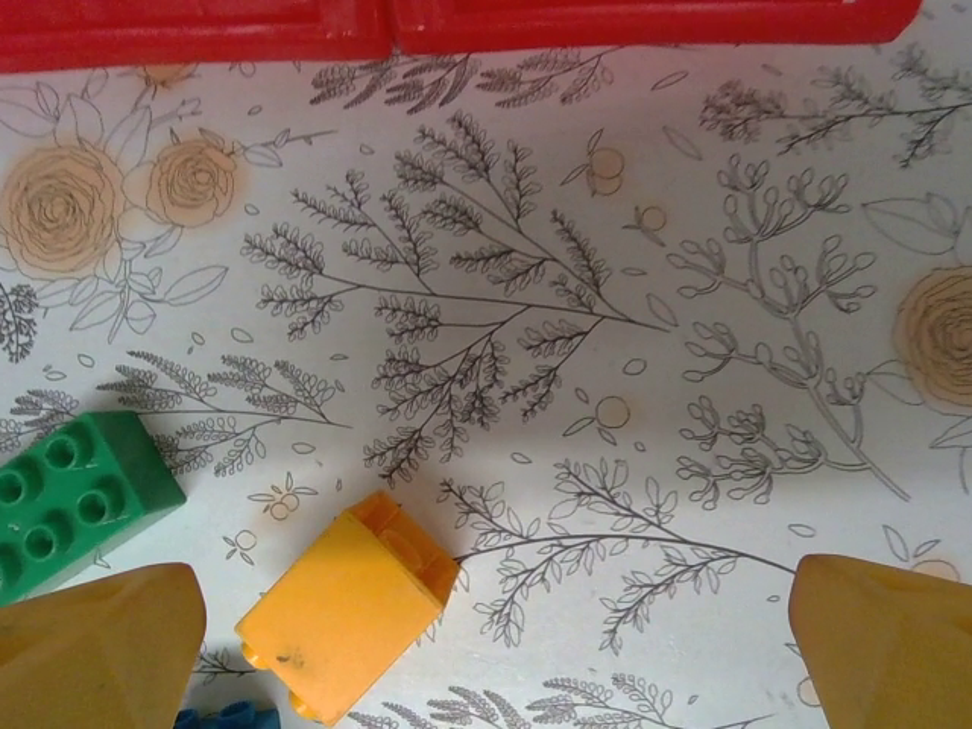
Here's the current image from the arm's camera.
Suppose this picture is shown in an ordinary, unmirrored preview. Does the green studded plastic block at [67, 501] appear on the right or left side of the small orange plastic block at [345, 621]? left
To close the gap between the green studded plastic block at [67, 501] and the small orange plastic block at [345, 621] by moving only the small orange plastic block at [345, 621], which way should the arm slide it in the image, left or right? left
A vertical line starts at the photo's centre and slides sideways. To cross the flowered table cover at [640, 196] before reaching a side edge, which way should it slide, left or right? right
